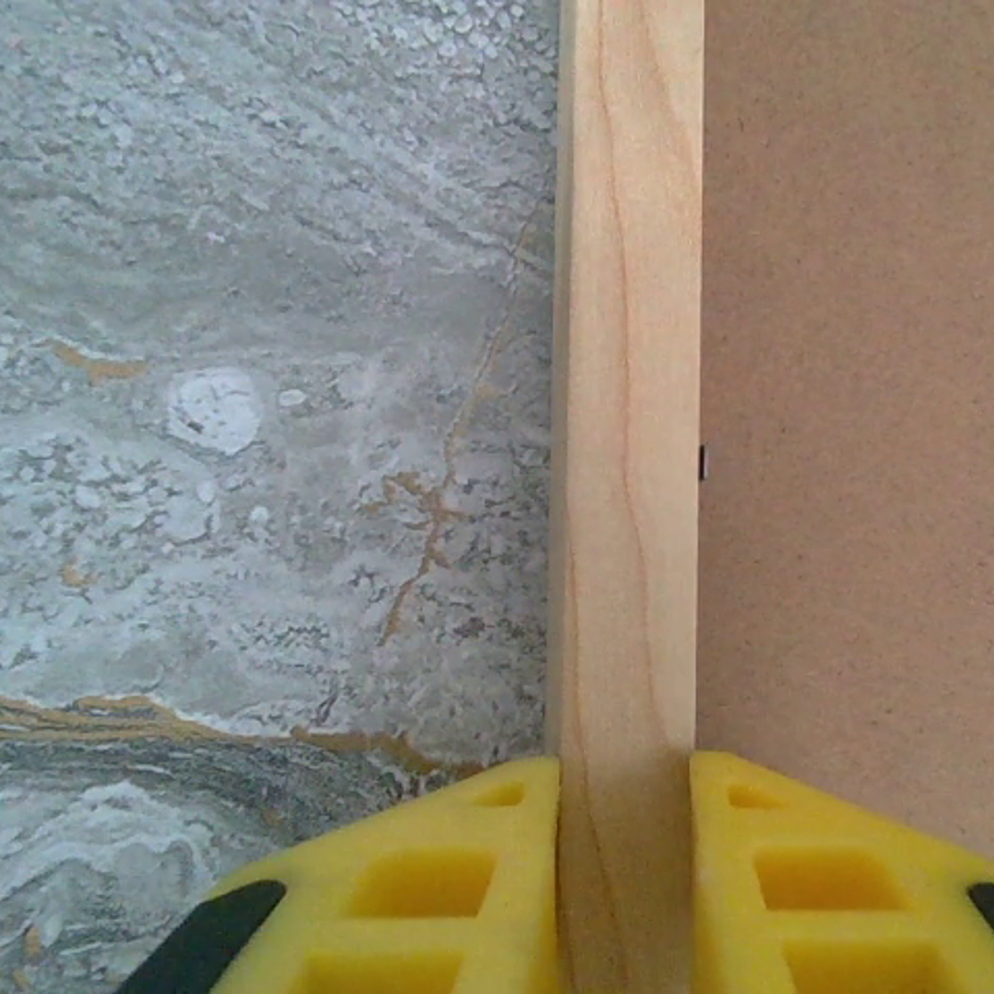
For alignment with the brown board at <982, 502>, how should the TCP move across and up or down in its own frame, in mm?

It's 50 millimetres right and 23 millimetres up.

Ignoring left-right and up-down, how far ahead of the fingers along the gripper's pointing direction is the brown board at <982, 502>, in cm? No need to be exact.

Looks like 3 centimetres.

